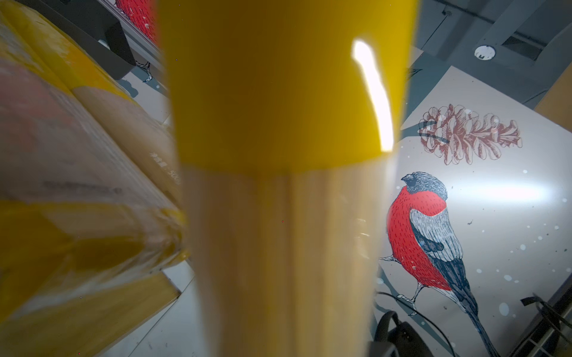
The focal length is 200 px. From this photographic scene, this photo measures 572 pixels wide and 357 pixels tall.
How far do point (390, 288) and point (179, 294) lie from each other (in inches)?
20.86

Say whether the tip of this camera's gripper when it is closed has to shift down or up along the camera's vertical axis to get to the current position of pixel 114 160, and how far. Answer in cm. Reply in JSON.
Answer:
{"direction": "up", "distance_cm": 5.8}

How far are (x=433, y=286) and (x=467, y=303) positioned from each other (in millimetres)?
80

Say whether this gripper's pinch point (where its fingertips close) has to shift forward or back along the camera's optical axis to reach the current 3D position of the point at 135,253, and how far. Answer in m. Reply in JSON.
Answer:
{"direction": "back", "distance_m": 0.021}

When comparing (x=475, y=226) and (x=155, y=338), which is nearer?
(x=155, y=338)

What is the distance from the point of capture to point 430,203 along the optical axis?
21.89 inches

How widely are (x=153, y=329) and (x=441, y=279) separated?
694 millimetres

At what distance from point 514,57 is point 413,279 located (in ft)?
7.30

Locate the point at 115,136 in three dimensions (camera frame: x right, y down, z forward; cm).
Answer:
(-11.9, -2.4, 14.1)

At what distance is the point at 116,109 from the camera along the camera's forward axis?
0.520ft

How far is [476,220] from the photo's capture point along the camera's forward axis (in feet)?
1.73

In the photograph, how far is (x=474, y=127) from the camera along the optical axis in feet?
1.81

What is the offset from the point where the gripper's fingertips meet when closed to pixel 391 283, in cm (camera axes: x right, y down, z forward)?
(29.6, 23.1, 46.1)

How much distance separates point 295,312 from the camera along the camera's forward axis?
10.2cm

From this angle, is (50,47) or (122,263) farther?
(50,47)

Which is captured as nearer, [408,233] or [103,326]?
[103,326]

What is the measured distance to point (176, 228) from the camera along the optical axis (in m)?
0.10

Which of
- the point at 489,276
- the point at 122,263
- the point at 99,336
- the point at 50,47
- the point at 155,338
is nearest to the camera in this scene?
the point at 122,263

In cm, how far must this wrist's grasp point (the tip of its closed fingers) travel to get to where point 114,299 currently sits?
27.4

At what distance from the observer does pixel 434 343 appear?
51.8 centimetres

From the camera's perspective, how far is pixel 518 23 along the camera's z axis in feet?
4.92

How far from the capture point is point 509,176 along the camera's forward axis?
1.714ft

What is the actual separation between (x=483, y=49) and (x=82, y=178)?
269.8 cm

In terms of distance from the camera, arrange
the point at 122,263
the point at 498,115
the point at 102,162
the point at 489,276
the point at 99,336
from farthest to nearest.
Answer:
the point at 498,115 → the point at 489,276 → the point at 99,336 → the point at 102,162 → the point at 122,263

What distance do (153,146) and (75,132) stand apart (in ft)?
0.19

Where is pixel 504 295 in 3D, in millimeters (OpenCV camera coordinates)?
(546, 282, 498)

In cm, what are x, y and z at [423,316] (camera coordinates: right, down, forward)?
(36.6, 35.1, 53.0)
